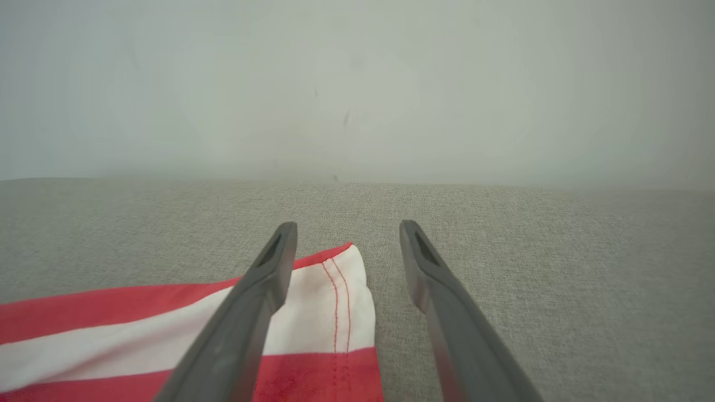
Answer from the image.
how far away is the surface at (444, 42) from the camera in this shot
Report lengths in millimeters. Format: JSON
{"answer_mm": 284}
How far is it from the surface at (67, 210) over to the surface at (480, 260) (millimeters)? Format: JSON
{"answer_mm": 332}
Depth comparison between the surface at (173, 66) and the surface at (67, 210): which is farther? Format: JSON
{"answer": "surface at (173, 66)"}
Is the surface at (480, 260) nearer to the camera than the surface at (546, 217), or the other way round? Format: JSON
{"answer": "surface at (480, 260)"}
Compared with the surface at (81, 201), is the surface at (94, 151) farther from the camera? Format: JSON
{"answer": true}
From the surface at (173, 66), how far is the surface at (444, 42) (millimeters)? Format: JSON
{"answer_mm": 349}
Could you tell me how far apart the surface at (94, 151) and the surface at (546, 217) really are (millimeters)? Format: JSON
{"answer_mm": 690}
